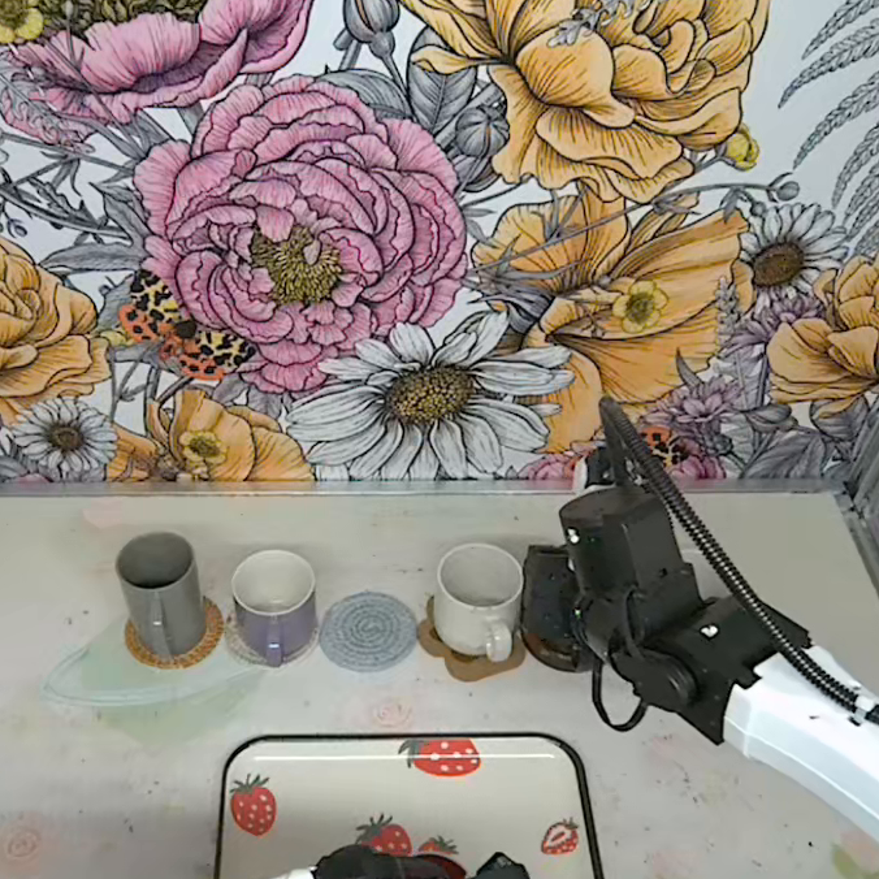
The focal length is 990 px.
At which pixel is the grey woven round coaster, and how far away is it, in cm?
(368, 629), 110.2 cm
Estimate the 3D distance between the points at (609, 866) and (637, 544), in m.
0.422
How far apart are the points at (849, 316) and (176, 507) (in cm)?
82.1
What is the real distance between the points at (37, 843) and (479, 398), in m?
0.695
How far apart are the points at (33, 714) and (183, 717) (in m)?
0.159
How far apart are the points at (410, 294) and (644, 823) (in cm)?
60.4
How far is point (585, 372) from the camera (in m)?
1.166
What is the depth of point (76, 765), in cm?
100.2
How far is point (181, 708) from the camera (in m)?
1.044
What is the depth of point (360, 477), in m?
1.291
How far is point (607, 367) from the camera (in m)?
1.160
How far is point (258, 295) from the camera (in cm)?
108.1
